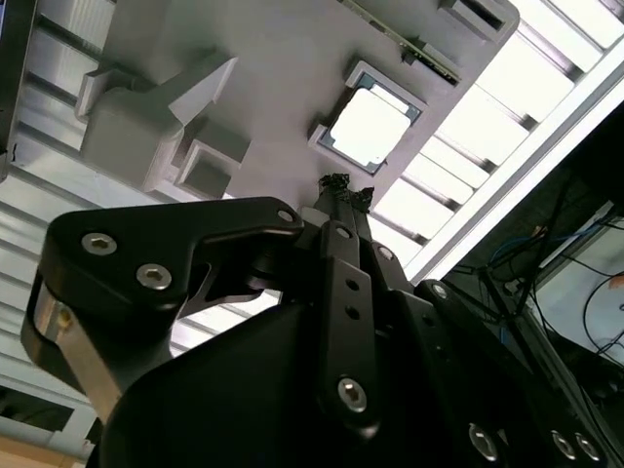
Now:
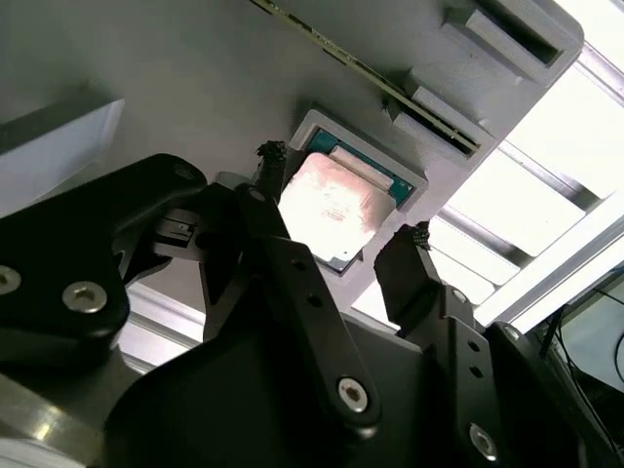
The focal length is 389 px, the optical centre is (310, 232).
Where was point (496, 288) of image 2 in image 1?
[474, 190]
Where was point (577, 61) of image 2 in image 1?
[517, 31]
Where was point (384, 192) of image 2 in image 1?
[403, 115]
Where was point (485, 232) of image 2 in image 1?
[465, 151]
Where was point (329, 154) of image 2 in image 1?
[369, 89]
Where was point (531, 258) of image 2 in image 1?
[497, 167]
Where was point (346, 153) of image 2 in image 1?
[380, 89]
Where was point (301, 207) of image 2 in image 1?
[352, 125]
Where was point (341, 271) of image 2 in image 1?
[373, 173]
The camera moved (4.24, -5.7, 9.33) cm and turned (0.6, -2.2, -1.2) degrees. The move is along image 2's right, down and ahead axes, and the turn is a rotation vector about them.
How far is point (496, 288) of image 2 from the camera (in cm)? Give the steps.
In image 1: (474, 190)
Lens distortion: small
Without the rotation = (474, 190) rotated by (-0.6, 2.2, 1.2) degrees = (493, 197)
Parallax in y = 197 - 288 = -91 px
Pixels from centre = 197 - 232 = -35 px
Depth = (focal length × move down - pixels from centre × move ahead) / parallax = (389 × (-5.7) - (-35) × 9.33) / (-91) = (-2217.3 - (-326.55)) / (-91) = -1890.75 / (-91) = 20.8 cm
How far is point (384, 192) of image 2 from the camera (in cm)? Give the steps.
In image 1: (403, 115)
Lens distortion: small
Without the rotation = (403, 115) rotated by (-0.6, 2.2, 1.2) degrees = (421, 120)
Parallax in y = 120 - 192 = -72 px
Pixels from centre = 120 - 232 = -112 px
Depth = (focal length × move down - pixels from centre × move ahead) / parallax = (389 × (-5.7) - (-112) × 9.33) / (-72) = (-2217.3 - (-1044.96)) / (-72) = -1172.34 / (-72) = 16.3 cm
